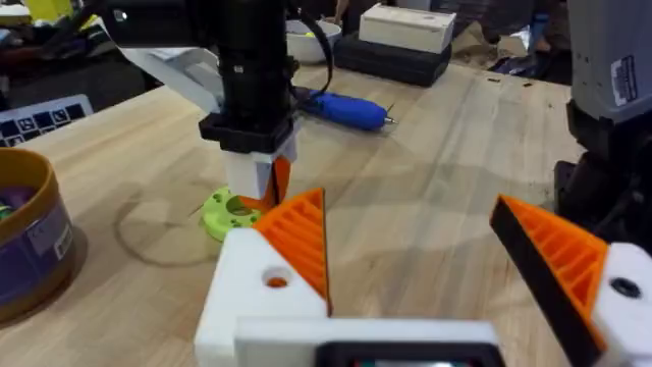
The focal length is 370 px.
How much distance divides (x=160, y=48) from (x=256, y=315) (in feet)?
0.797

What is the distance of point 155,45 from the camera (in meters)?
0.280

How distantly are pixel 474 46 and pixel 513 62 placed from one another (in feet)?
0.558

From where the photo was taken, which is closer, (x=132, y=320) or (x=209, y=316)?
(x=209, y=316)

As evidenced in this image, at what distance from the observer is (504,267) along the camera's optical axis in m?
0.381

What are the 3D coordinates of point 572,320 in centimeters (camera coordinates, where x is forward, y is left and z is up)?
(16.1, -10.8, -5.8)

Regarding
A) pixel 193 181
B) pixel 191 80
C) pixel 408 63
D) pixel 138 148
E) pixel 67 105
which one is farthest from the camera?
pixel 67 105

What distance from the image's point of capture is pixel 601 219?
0.415 meters

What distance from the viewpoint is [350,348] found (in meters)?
0.106

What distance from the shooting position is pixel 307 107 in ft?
2.094

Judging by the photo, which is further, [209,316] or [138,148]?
[138,148]

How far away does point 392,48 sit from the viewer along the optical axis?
0.804 m

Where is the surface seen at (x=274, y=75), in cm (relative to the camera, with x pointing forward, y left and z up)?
(29.4, 3.8, 8.8)

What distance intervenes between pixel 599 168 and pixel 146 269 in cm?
47.7

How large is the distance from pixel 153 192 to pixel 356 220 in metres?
0.250

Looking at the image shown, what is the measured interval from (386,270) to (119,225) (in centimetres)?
29.1

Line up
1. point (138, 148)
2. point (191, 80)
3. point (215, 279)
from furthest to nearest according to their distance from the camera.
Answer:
point (138, 148) > point (191, 80) > point (215, 279)

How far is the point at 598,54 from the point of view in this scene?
323mm

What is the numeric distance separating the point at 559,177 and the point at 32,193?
0.613m

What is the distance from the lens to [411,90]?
0.765m

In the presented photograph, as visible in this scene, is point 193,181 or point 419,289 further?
point 193,181

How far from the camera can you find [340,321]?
105 millimetres

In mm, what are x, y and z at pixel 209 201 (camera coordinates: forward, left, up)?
(415, 127, -16)
